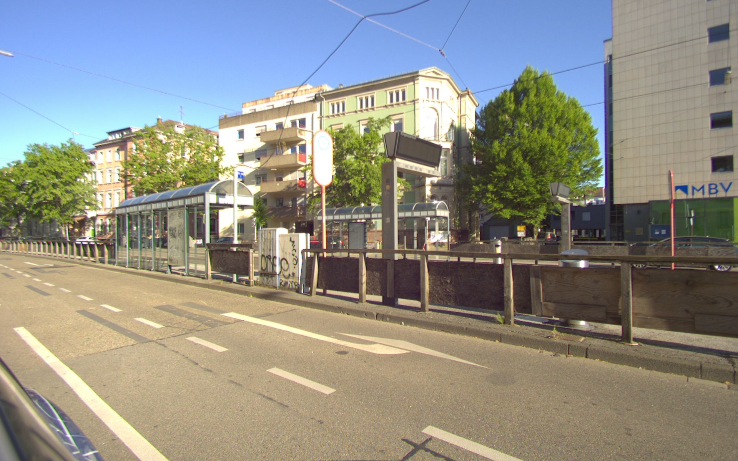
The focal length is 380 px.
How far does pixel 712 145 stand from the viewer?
2958 centimetres

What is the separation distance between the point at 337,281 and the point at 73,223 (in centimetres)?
7394

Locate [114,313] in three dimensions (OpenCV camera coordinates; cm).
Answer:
(-465, 154, 718)

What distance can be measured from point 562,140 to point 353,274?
1087 inches

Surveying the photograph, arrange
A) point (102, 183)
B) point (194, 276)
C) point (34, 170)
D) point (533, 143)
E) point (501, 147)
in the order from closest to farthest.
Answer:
point (194, 276) → point (533, 143) → point (501, 147) → point (34, 170) → point (102, 183)

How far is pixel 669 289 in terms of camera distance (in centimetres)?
436

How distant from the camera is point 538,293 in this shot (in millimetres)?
5306

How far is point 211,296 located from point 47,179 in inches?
2443

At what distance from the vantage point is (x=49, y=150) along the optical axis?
5449cm

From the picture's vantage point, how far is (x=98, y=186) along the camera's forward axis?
60.7 meters

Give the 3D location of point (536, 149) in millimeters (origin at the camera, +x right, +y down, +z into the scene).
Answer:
(12596, -5670, 27896)

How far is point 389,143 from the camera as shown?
23.8 feet

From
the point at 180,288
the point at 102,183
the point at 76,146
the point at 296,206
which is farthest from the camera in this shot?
the point at 102,183

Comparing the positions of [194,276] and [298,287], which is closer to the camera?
[298,287]

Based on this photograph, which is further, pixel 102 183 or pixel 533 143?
pixel 102 183

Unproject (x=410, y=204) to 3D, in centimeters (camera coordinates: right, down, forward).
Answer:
(443, -220, 3594)

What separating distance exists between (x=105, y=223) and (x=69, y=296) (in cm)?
5970

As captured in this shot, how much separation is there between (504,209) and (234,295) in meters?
25.5

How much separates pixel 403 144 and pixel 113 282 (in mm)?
10679

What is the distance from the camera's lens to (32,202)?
5723 cm

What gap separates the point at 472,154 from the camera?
38279 millimetres

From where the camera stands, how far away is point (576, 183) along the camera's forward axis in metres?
31.3

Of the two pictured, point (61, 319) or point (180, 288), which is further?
point (180, 288)
